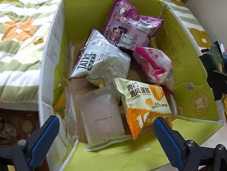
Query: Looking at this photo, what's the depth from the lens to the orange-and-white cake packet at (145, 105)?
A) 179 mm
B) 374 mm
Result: A)
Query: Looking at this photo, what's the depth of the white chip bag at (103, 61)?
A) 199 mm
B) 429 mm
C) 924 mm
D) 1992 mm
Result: A)
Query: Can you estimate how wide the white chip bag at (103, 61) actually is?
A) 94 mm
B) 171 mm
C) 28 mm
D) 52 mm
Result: A)
